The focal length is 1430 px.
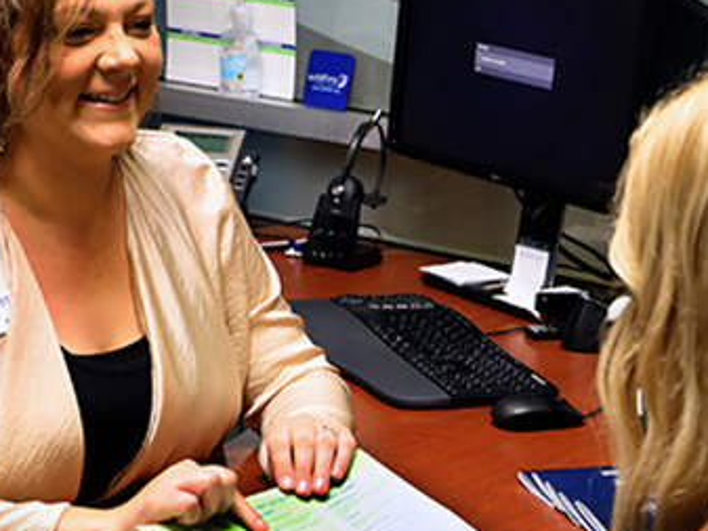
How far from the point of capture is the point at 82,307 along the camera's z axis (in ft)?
5.34

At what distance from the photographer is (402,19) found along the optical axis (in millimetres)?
2467

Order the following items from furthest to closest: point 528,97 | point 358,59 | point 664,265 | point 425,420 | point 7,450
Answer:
point 358,59, point 528,97, point 425,420, point 7,450, point 664,265

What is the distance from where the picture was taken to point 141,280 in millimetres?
1671

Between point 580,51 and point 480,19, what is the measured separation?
224mm

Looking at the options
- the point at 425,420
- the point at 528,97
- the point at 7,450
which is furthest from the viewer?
the point at 528,97

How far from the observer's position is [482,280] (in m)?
2.40

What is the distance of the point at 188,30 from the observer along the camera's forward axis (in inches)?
118

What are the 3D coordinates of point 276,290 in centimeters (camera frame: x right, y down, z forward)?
(-10, 3, 187)

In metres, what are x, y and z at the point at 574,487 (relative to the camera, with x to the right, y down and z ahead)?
(0.25, 0.25, 1.58)

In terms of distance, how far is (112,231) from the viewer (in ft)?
5.59

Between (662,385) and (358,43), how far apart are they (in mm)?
1908

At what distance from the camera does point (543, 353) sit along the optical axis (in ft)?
6.89

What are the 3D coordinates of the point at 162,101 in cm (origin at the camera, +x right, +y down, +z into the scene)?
(-40, -34, 303)

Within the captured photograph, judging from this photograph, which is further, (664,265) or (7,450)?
(7,450)

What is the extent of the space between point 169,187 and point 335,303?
487 mm

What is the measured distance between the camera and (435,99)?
244 cm

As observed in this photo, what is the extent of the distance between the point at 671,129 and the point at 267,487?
79 cm

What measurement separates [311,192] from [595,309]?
0.95 meters

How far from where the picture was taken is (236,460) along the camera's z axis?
170 cm

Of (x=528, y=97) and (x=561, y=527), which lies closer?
(x=561, y=527)

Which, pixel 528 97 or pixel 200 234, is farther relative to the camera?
pixel 528 97

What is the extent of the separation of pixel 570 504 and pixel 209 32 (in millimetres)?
1694
